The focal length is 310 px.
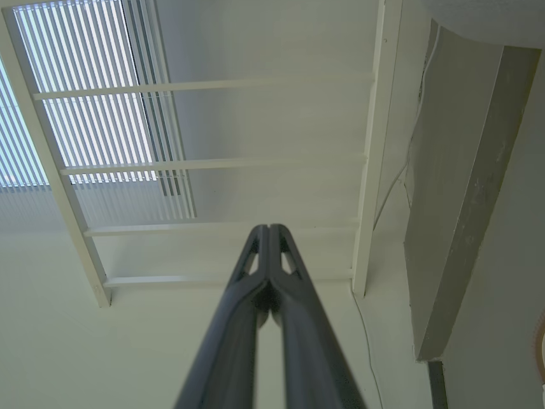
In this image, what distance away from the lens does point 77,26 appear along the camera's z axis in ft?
2.330

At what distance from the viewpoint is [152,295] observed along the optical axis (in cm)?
101.5

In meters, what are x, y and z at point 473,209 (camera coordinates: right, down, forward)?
(0.450, 0.011, 0.709)

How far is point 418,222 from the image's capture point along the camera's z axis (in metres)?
0.928

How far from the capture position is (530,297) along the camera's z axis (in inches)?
24.10

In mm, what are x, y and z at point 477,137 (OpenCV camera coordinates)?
(417, -136, 644)

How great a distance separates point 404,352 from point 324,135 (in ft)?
2.374

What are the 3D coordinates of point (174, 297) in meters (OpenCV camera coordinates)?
(-0.322, 0.309, 1.011)

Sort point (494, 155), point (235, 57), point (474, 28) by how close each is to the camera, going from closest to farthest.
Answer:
1. point (474, 28)
2. point (494, 155)
3. point (235, 57)

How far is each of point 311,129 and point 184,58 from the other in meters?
0.436

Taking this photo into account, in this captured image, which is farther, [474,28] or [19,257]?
[19,257]

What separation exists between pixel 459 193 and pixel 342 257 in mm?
419

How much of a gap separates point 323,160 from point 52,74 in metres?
0.721

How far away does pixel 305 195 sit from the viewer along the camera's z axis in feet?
3.546

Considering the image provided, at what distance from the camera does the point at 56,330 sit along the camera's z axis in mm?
979

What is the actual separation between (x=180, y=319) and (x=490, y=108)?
0.984 metres

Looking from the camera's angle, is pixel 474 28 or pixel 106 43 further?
pixel 106 43

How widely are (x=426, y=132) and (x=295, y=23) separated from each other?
46.9 cm

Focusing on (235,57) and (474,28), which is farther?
(235,57)

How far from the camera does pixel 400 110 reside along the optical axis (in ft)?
3.073

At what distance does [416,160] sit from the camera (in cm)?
93.0

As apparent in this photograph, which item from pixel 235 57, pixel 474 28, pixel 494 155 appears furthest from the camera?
pixel 235 57

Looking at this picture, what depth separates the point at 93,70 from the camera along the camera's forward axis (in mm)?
755
